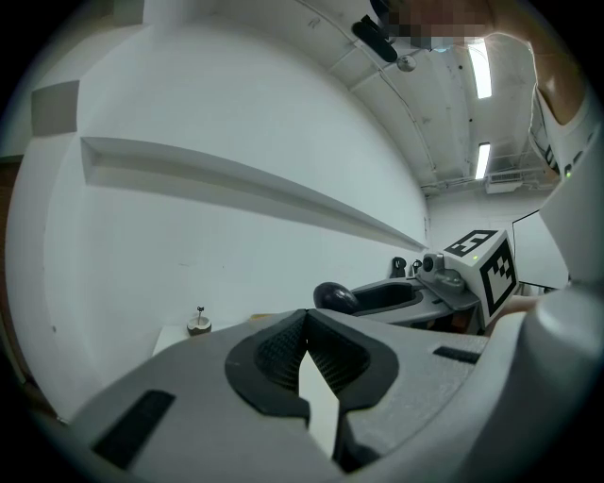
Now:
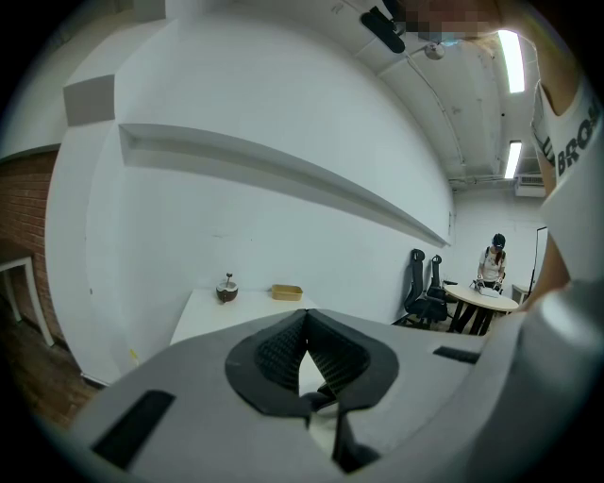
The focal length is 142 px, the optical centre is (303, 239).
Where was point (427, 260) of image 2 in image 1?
[408, 267]
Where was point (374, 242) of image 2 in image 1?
[355, 256]
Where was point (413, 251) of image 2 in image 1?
[394, 259]
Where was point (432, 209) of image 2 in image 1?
[408, 217]
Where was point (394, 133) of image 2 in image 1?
[367, 146]
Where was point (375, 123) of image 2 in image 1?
[348, 136]
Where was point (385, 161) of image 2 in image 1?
[360, 174]
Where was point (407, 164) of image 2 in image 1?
[381, 175]
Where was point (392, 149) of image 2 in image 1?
[366, 162]
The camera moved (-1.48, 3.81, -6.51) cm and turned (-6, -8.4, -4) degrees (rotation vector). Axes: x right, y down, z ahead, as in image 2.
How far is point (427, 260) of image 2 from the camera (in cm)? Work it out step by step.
Match in image 1: (408, 267)
Lens distortion: too large to triangulate
Estimated depth ≈ 208.8 cm
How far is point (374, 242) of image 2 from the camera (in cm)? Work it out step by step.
Match in image 1: (355, 256)
Lens distortion: small
Without the rotation = (355, 256) rotated by (6, 8.4, 4) degrees = (379, 246)
Shift in x = 379 − 374 = 5 px, too small to triangulate
Estimated depth ≈ 124.0 cm
